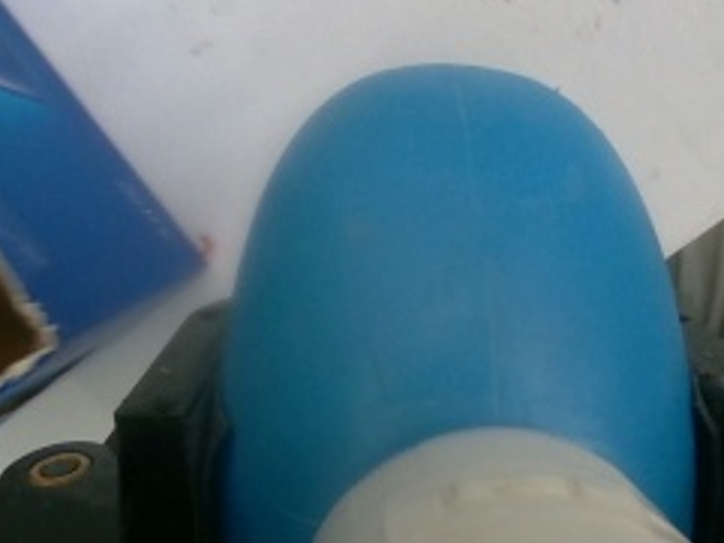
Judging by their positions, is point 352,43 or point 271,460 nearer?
point 271,460

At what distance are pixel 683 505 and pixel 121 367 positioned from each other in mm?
311

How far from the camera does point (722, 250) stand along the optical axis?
480 mm

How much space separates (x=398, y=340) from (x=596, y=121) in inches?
11.26

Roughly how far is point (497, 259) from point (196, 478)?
1.71 inches

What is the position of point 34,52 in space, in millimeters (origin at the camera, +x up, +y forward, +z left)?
(102, 309, 153)

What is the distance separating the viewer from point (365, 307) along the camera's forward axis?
0.245 feet

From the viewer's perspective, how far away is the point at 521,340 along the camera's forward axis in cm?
7.3

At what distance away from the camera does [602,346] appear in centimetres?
7.6

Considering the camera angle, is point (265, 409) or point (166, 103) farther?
point (166, 103)

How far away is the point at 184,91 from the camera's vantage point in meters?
0.321

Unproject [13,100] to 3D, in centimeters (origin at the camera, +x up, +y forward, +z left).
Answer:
(6.4, 24.8, 13.1)

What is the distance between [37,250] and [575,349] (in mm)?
169

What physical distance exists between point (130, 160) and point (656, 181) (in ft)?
0.860

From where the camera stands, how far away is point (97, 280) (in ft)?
0.709

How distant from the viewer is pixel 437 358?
0.235 ft

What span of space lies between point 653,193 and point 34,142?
28.1cm

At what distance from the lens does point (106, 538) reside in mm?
60

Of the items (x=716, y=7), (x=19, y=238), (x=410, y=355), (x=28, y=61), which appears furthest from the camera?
(x=716, y=7)

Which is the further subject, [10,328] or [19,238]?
[10,328]

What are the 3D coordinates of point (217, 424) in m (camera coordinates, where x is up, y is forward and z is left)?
(-0.019, 0.081, 0.018)

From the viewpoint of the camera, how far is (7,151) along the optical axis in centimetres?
21.7

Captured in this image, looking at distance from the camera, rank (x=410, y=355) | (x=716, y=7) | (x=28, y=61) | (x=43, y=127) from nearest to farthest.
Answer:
(x=410, y=355)
(x=43, y=127)
(x=28, y=61)
(x=716, y=7)
